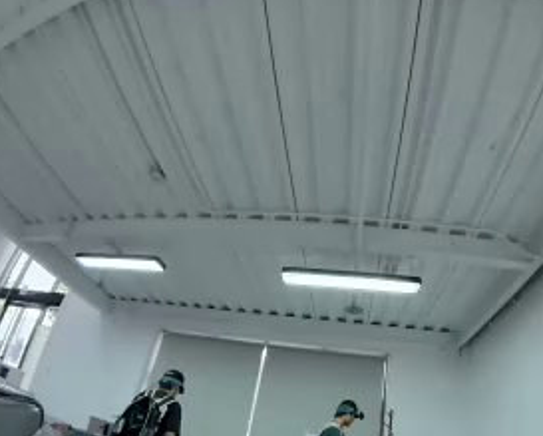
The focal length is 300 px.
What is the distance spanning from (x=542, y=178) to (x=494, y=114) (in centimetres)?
61.1

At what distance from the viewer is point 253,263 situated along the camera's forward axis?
3.283 metres

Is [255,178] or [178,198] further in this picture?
[178,198]

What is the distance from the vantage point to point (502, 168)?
5.514ft

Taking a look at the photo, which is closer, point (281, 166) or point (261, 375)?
point (281, 166)

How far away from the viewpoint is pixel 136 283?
4361mm

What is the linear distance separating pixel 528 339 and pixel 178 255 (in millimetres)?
3713

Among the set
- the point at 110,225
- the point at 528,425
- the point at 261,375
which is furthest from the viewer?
the point at 261,375

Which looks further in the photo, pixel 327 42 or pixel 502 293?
pixel 502 293

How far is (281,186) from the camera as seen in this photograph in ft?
7.904

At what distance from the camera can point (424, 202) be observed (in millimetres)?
2106

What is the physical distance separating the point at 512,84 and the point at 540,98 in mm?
185

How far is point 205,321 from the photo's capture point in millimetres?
4441

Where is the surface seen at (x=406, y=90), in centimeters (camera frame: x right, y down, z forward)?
(72.1, -75.9, 163.3)

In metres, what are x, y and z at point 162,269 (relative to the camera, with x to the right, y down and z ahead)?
(-1.112, 0.477, 3.027)

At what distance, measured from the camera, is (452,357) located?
10.296ft

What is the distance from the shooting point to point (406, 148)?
187.7cm

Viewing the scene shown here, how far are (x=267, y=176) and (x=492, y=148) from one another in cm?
156.9

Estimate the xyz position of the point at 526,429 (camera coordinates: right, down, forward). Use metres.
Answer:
(2.058, 1.585, 1.452)

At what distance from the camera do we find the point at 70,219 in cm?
336.7

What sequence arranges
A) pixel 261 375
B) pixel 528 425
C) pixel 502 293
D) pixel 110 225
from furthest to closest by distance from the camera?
pixel 261 375, pixel 110 225, pixel 502 293, pixel 528 425

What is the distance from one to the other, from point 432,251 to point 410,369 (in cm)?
205.2

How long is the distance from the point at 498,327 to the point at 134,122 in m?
3.803
